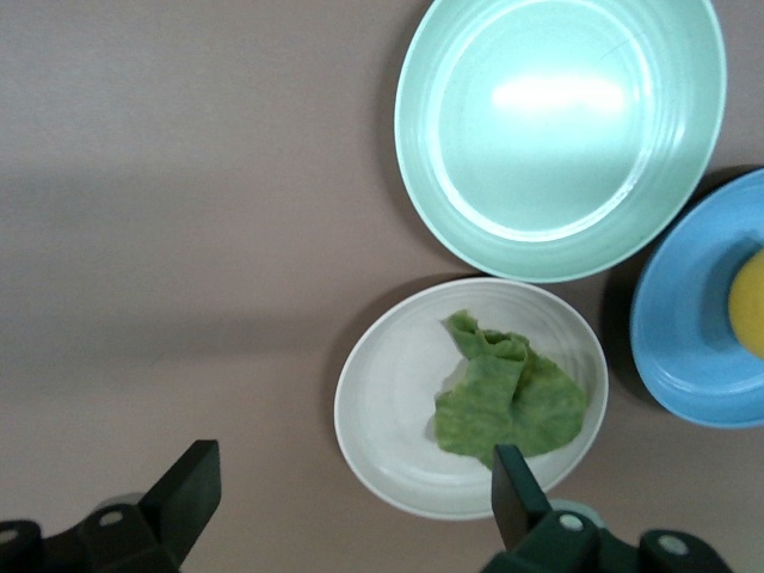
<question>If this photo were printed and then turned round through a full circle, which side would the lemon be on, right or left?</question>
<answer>right</answer>
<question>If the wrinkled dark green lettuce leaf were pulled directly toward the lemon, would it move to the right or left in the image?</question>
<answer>right</answer>
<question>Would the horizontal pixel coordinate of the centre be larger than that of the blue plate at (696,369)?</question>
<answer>no</answer>
